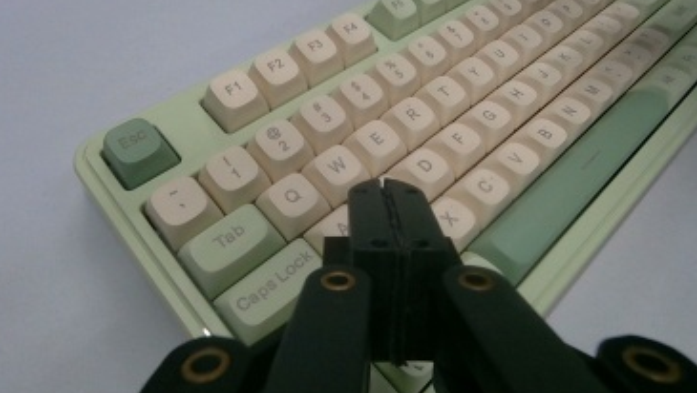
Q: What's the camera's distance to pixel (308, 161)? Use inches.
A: 5.6 inches
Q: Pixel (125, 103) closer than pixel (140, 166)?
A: no
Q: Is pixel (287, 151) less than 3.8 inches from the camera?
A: no
